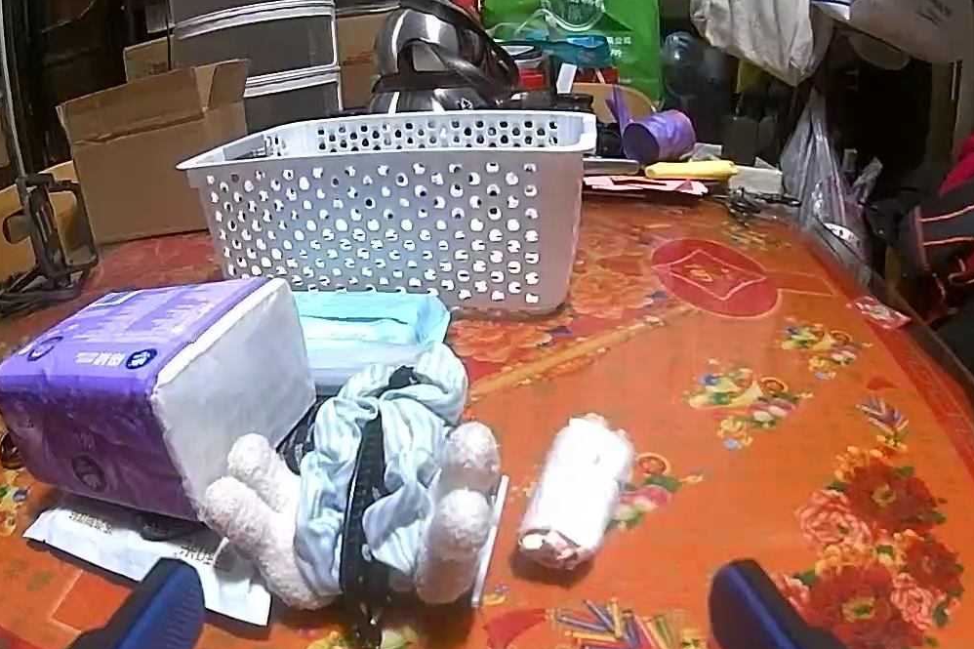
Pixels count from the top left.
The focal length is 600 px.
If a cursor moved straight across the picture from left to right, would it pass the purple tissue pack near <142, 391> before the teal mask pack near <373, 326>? Yes
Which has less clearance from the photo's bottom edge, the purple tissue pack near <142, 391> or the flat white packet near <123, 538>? The flat white packet
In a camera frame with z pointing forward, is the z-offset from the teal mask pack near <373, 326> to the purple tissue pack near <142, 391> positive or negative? Negative
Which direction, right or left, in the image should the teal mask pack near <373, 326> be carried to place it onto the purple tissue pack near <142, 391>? Left
